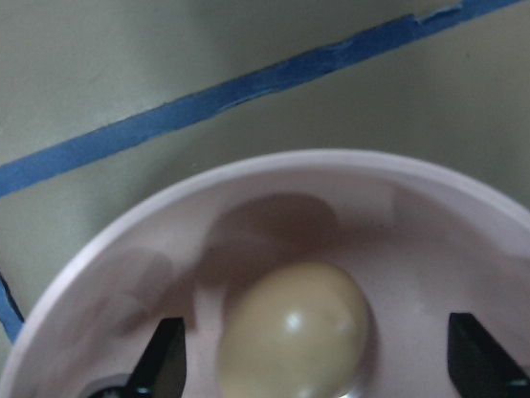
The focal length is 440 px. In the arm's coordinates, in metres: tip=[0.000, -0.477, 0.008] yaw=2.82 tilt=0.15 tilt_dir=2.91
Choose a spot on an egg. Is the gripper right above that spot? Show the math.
Egg: pixel (294, 336)
Going straight down, the gripper lands at: (313, 329)
Gap right in the picture: about -0.010 m
Gap up in the picture: about 0.005 m
Picture right, in the arm's axes = (cos(yaw), sin(yaw)) = (cos(2.82), sin(2.82)) = (-0.949, 0.316)
Picture up, in the arm's axes = (-sin(yaw), cos(yaw)) = (-0.316, -0.949)
Move = gap right * picture right + gap up * picture up = -0.010 * (-0.949, 0.316) + 0.005 * (-0.316, -0.949) = (0.008, -0.008) m
Goal = tip + move = (0.000, -0.477) + (0.008, -0.008) = (0.008, -0.485) m
Distance to move = sqrt(0.008^2 + (-0.008)^2) = 0.011 m
Lined up (within 0.02 m)? 0.011 < 0.02, so yes
